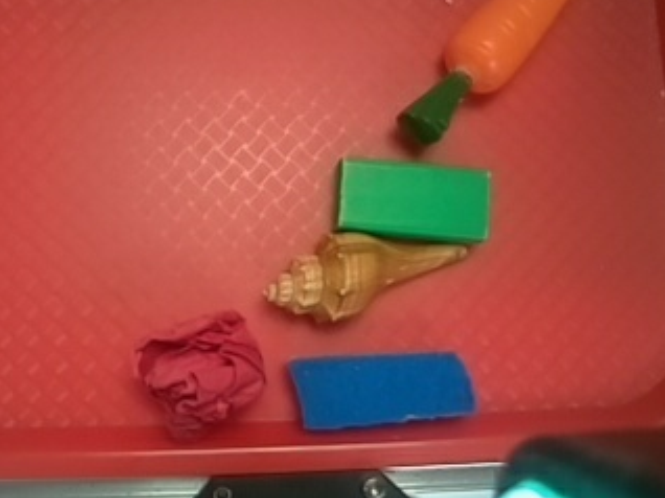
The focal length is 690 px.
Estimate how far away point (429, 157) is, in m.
0.291
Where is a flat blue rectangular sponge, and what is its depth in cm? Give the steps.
Position in the image: (381, 392)
Opposite edges: (294, 396), (474, 386)
Size in pixels = √((474 − 294)² + (396 − 386)²) = 180 px
Physical size ≈ 7.3 cm
Distance = focal length × physical size / size in pixels = 690 × 7.3 / 180 = 28.0 cm
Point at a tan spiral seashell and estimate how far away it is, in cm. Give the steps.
Position in the image: (354, 283)
Opposite edges: (346, 233), (378, 294)
Size in pixels = √((378 − 346)² + (294 − 233)²) = 69 px
Physical size ≈ 2.8 cm
Distance = focal length × physical size / size in pixels = 690 × 2.8 / 69 = 28.0 cm
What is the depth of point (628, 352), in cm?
28.8
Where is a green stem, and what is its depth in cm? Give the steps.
Position in the image: (433, 109)
Opposite edges: (411, 135), (468, 78)
Size in pixels = √((468 − 411)² + (135 − 78)²) = 81 px
Physical size ≈ 3.1 cm
Distance = focal length × physical size / size in pixels = 690 × 3.1 / 81 = 26.4 cm
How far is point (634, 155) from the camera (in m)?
0.293
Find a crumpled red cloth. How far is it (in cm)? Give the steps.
Position in the image: (201, 369)
Opposite edges: (150, 399), (258, 347)
Size in pixels = √((258 − 150)² + (399 − 347)²) = 120 px
Physical size ≈ 4.6 cm
Distance = focal length × physical size / size in pixels = 690 × 4.6 / 120 = 26.4 cm
